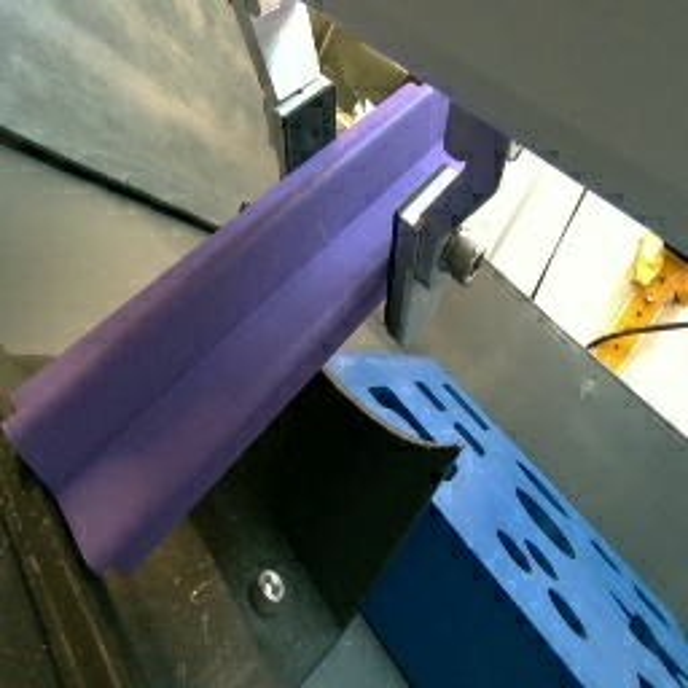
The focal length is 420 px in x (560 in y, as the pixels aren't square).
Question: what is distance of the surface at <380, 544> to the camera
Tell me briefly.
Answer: The depth is 5.8 in.

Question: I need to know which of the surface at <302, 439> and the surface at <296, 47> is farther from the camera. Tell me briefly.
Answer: I think the surface at <302, 439>.

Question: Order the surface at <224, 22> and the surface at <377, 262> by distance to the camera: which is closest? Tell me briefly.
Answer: The surface at <377, 262> is closer to the camera.

